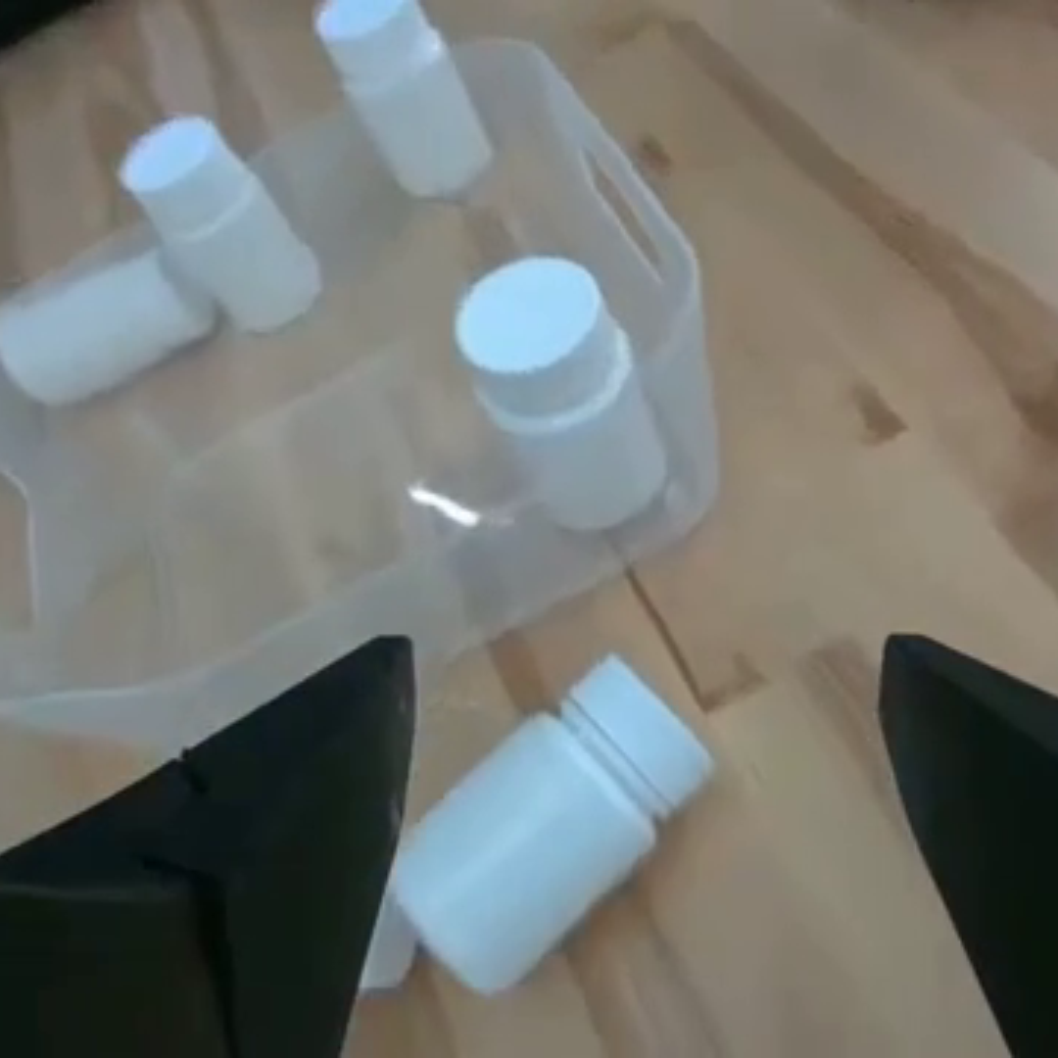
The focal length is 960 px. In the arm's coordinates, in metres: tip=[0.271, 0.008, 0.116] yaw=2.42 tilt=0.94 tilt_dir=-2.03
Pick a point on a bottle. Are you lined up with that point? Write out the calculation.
Bottle: pixel (536, 836)
Where the gripper would land if lowered vertically: (823, 886)
Gap right in the image ~ -0.053 m
Gap up in the image ~ 0.006 m
Image right, in the arm's axes = (cos(yaw), sin(yaw)) = (cos(2.42), sin(2.42)) = (-0.751, 0.661)
Image up, in the arm's axes = (-sin(yaw), cos(yaw)) = (-0.661, -0.751)
Move = gap right * image right + gap up * image up = -0.053 * (-0.751, 0.661) + 0.006 * (-0.661, -0.751) = (0.036, -0.040) m
Target = tip + move = (0.271, 0.008) + (0.036, -0.040) = (0.307, -0.032) m
Distance to move = sqrt(0.036**2 + (-0.040)**2) = 0.054 m
Lined up (within 0.02 m)? 0.054 >= 0.02, so no
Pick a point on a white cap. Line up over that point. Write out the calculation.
White cap: pixel (536, 327)
Where the gripper would land if lowered vertically: (823, 886)
Gap right in the image ~ -0.041 m
Gap up in the image ~ 0.112 m
Image right, in the arm's axes = (cos(yaw), sin(yaw)) = (cos(2.42), sin(2.42)) = (-0.751, 0.661)
Image up, in the arm's axes = (-sin(yaw), cos(yaw)) = (-0.661, -0.751)
Move = gap right * image right + gap up * image up = -0.041 * (-0.751, 0.661) + 0.112 * (-0.661, -0.751) = (-0.043, -0.111) m
Target = tip + move = (0.271, 0.008) + (-0.043, -0.111) = (0.228, -0.103) m
Distance to move = sqrt((-0.043)**2 + (-0.111)**2) = 0.119 m
Already lined up (within 0.02 m)? 0.119 >= 0.02, so no
